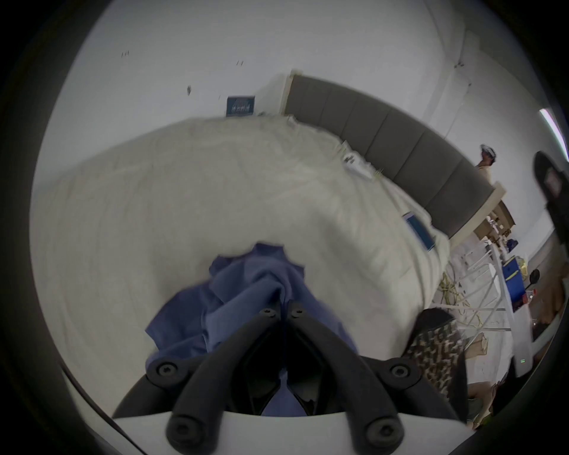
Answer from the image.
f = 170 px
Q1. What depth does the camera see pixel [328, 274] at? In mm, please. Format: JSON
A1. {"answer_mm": 296}

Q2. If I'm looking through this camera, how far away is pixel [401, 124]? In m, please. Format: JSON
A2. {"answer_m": 0.441}

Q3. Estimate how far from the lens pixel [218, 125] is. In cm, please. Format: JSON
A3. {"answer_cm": 63.5}

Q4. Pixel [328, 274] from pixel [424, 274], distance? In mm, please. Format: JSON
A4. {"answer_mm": 310}

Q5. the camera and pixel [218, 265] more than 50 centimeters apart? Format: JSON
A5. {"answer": false}

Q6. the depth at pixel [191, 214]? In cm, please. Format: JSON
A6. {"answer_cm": 30.5}

